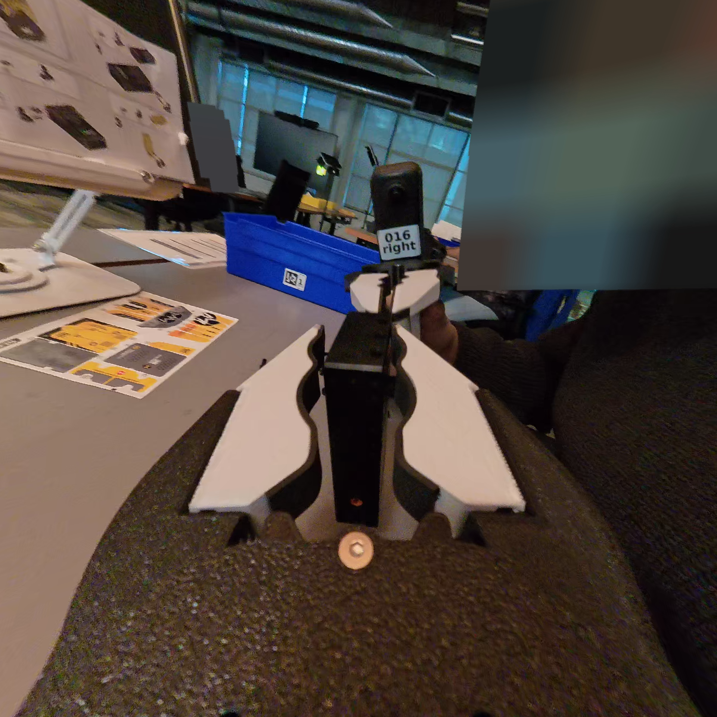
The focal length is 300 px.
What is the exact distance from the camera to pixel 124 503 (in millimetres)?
63

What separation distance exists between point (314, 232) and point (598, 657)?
741mm

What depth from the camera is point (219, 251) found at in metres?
0.679

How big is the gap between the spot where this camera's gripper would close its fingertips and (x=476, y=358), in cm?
26.1

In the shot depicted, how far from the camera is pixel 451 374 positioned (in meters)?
0.101

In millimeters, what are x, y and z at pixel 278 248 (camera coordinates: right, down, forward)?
(-139, -192, 523)

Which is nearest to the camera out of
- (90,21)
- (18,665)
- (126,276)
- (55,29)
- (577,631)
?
(577,631)

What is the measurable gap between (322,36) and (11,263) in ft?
18.939

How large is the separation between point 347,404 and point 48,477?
0.594ft

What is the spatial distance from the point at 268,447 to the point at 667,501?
21.9 cm

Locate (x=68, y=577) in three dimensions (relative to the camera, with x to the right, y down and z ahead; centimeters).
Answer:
(-13.1, 9.8, 13.5)

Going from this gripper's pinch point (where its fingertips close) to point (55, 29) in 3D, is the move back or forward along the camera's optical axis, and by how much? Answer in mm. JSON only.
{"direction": "forward", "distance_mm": 100}

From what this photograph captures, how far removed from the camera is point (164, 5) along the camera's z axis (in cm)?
34.6

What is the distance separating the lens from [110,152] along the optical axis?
0.296 m

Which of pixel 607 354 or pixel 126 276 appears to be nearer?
pixel 607 354

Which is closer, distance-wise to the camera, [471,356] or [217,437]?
[217,437]

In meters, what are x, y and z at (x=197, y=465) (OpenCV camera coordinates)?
(-0.038, 0.025, 0.071)

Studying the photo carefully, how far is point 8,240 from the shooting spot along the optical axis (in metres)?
0.413

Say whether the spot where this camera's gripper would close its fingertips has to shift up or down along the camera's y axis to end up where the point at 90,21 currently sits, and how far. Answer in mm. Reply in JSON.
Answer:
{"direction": "up", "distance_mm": 295}

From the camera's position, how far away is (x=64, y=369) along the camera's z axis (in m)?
0.241

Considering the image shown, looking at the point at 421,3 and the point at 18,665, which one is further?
the point at 421,3

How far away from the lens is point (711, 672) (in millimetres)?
124

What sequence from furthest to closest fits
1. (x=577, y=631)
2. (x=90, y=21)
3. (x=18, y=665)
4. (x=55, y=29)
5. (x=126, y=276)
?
(x=126, y=276) → (x=90, y=21) → (x=55, y=29) → (x=18, y=665) → (x=577, y=631)

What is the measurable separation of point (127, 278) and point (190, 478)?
0.473 metres

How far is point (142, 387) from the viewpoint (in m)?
0.250

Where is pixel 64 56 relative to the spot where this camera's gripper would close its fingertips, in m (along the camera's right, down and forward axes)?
(-0.254, -0.246, 0.107)

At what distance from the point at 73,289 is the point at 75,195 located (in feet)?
0.335
